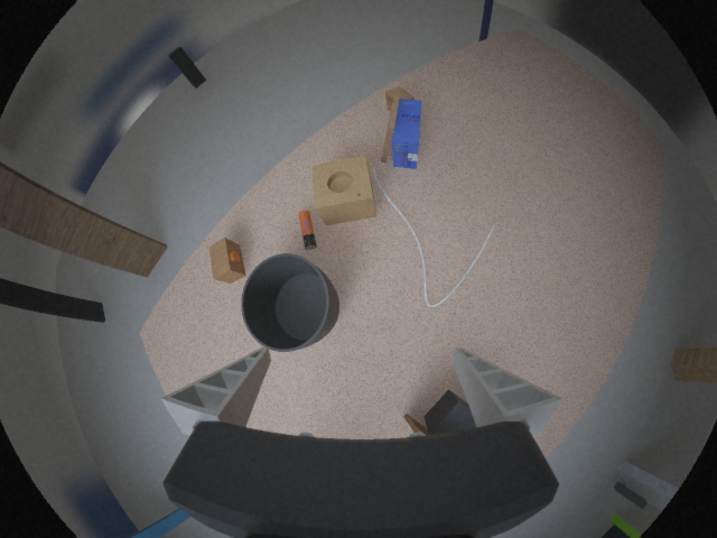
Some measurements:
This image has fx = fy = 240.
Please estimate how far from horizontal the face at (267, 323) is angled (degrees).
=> 84°
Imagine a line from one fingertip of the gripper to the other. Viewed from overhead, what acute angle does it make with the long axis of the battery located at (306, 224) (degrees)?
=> 75°
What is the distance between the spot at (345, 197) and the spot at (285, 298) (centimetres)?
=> 19.9 cm
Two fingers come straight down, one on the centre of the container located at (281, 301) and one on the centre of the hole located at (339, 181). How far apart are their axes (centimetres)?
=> 20.1 cm
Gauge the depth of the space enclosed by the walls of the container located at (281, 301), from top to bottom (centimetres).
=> 8.7 cm
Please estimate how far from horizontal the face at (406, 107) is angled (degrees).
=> 0°
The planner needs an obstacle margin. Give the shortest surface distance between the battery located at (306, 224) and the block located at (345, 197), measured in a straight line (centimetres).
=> 2.3 cm
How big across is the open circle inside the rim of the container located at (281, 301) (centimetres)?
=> 12.8 cm
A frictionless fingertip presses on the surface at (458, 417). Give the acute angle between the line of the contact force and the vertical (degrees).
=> 0°
